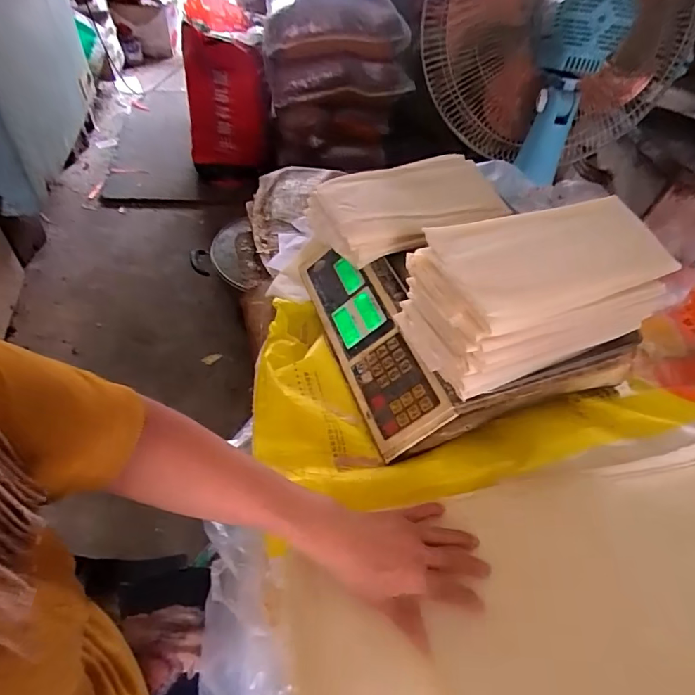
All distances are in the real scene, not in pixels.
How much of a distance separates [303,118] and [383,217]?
3.669ft

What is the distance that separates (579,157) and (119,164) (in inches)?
63.35

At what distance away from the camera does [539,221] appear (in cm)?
47.3

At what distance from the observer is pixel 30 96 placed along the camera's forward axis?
1.352 metres

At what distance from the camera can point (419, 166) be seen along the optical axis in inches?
25.66

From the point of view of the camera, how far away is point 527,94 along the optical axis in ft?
2.624

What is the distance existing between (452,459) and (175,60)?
2537 millimetres

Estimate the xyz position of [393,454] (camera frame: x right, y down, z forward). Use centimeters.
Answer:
(5.0, 11.7, 50.8)

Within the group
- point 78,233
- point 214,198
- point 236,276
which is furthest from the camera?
point 214,198

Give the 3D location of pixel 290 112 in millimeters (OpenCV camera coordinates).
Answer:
(-188, -769, 1522)

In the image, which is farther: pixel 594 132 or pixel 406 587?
pixel 594 132

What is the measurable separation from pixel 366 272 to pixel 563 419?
30.0 centimetres

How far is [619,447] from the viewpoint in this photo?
53.1 cm

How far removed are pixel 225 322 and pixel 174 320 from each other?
15.4cm

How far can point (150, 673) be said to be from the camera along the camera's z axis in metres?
0.441

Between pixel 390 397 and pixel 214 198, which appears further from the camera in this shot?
pixel 214 198

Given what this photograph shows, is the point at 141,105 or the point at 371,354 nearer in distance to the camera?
the point at 371,354

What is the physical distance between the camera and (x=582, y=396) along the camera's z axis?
59.1 centimetres

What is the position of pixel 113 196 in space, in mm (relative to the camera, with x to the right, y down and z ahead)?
(-817, -527, 1622)

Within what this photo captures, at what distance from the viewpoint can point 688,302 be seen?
71.2 centimetres

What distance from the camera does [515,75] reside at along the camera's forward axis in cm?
79.3

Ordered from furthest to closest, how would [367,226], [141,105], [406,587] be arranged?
[141,105] → [367,226] → [406,587]

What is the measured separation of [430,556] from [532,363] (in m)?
0.208
